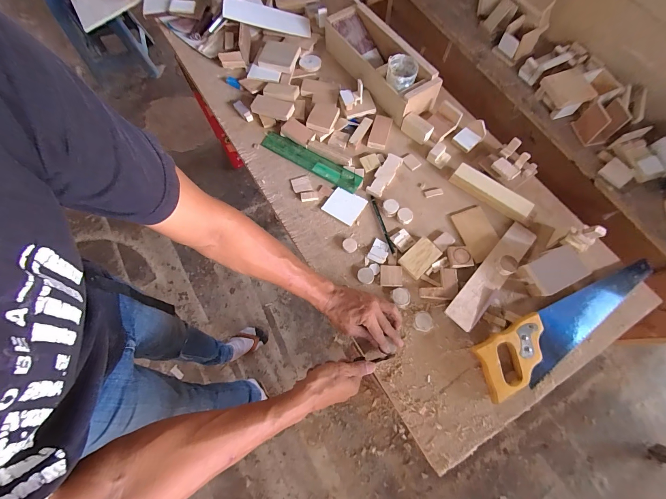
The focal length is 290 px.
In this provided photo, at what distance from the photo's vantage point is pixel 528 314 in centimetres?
50.5

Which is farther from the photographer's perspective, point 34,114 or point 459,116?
point 459,116

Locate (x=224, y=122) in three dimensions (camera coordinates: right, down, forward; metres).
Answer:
(-0.260, -0.304, 0.684)

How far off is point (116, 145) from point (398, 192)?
500 mm

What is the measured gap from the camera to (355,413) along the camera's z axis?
1170 mm

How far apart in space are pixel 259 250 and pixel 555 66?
2.531ft

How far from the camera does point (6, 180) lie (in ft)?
0.585

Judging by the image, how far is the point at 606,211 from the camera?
66.7 cm

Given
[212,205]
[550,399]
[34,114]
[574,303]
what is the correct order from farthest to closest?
[550,399], [574,303], [212,205], [34,114]

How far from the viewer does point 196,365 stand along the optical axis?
1.192 meters

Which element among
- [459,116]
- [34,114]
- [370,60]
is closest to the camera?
[34,114]

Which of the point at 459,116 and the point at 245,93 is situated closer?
the point at 459,116

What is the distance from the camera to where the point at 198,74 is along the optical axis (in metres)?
0.741

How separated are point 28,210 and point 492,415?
0.637 meters

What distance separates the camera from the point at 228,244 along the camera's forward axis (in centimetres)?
38.9

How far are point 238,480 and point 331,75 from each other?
1.422 metres

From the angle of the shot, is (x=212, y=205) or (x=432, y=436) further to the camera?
(x=432, y=436)

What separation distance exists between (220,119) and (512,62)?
0.724m

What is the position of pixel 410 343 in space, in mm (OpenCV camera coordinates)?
(141, 172, 522)

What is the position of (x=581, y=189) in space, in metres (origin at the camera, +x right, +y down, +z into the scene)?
(0.602, -0.146, 0.694)

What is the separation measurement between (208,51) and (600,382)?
181.5 centimetres

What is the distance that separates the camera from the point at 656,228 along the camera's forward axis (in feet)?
1.844

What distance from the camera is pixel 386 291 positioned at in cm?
55.3
